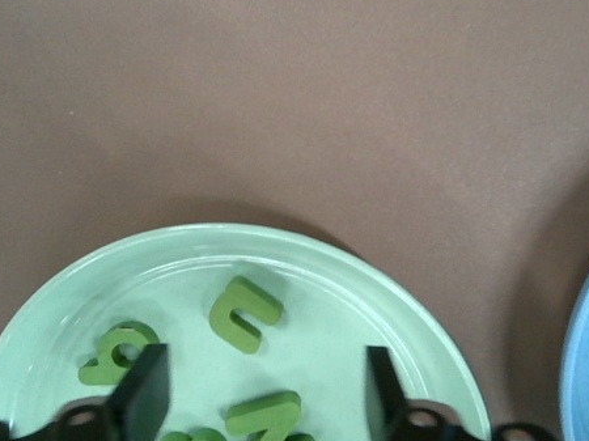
**How far must the fingertips go to be at the green plate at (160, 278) (centimeters)?**
6.3 cm

